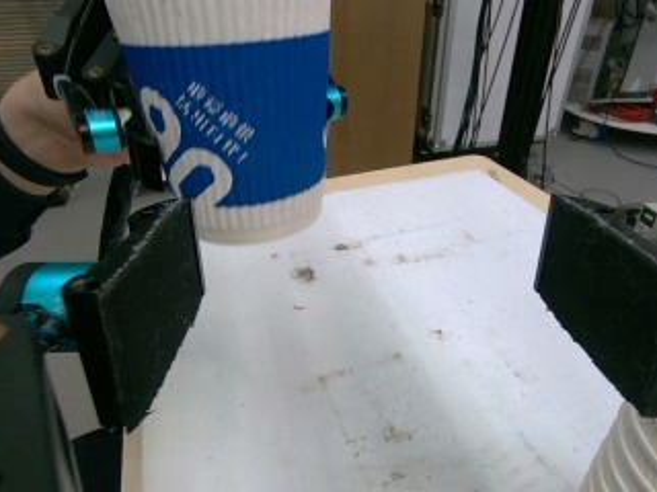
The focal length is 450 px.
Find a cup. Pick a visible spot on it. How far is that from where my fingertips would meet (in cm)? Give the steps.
Where the fingertips would meet: pixel (369, 271), depth ≈ 11.2 cm
Cup: pixel (226, 56), depth ≈ 12.2 cm
Ahead = object depth - fingertip depth = 12.2 - 11.2 = 1.0 cm
Right of the fingertips ≈ -3.8 cm
Down from the fingertips ≈ -5.9 cm
Total distance = √(ahead² + right² + down²) = √(1.0² + (-3.8)² + (-5.9)²) = 7.1 cm
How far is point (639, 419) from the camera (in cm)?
18.0
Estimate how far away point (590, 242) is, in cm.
8.8
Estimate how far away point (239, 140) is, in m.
0.136
